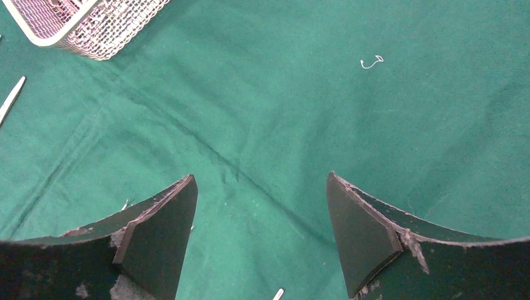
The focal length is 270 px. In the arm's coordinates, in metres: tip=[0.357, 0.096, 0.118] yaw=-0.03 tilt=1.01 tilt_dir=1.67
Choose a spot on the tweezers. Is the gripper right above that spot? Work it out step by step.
Tweezers: at (20, 82)
Going straight down, the gripper lands at: (283, 181)
Offset right in the picture: about -0.325 m
Offset up in the picture: about 0.118 m
Picture right, in the arm's axes = (cos(yaw), sin(yaw)) = (cos(-0.03), sin(-0.03)) = (1.000, -0.030)
Picture up, in the arm's axes = (-sin(yaw), cos(yaw)) = (0.030, 1.000)
Move = offset right * picture right + offset up * picture up = -0.325 * (1.000, -0.030) + 0.118 * (0.030, 1.000) = (-0.321, 0.128) m
Target = tip + move = (0.357, 0.096) + (-0.321, 0.128) = (0.036, 0.224) m
Distance to move = sqrt((-0.321)^2 + 0.128^2) = 0.346 m
Lined up (within 0.02 m)? 0.346 >= 0.02, so no
